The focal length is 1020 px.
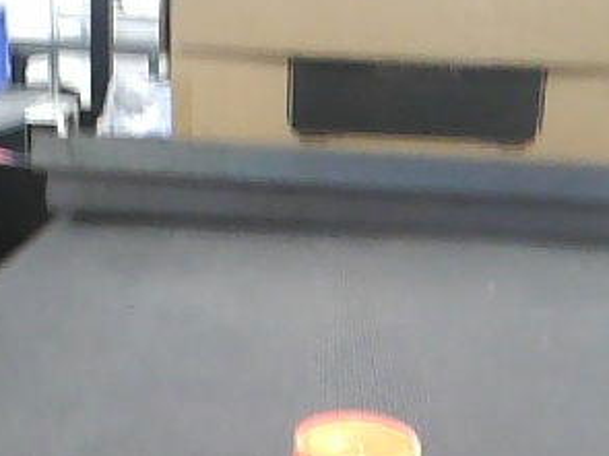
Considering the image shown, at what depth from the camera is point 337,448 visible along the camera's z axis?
35.6 cm

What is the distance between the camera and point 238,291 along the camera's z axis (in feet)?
2.56

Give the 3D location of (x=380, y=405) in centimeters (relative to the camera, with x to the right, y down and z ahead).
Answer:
(4.4, 10.3, 58.9)

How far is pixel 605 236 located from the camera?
3.180ft

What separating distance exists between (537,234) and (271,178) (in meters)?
0.25

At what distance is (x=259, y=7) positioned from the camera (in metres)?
0.94

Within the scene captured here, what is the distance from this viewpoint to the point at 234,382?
609 mm

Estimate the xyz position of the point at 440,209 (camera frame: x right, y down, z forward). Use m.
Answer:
(0.127, -0.017, 0.964)

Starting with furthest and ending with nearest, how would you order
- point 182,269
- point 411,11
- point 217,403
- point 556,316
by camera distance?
1. point 411,11
2. point 182,269
3. point 556,316
4. point 217,403

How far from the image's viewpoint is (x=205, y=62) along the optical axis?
95.0 centimetres

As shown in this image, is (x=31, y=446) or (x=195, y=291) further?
(x=195, y=291)

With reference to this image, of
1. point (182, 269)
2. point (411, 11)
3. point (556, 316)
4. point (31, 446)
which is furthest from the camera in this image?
point (411, 11)

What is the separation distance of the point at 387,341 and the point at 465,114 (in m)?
0.35

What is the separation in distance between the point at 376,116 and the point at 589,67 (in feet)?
0.65

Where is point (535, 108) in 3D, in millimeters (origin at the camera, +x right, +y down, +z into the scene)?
(215, -111, 974)

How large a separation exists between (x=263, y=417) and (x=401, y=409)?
0.08 meters

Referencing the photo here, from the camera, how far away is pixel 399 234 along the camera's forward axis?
3.164ft

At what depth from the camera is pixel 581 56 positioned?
96.2cm

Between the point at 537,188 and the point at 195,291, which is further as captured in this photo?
the point at 537,188

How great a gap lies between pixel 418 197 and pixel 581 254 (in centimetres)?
15.4

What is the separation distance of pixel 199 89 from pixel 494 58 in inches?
10.75

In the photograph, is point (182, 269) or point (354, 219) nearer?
point (182, 269)

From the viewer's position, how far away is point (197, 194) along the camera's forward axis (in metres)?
0.96
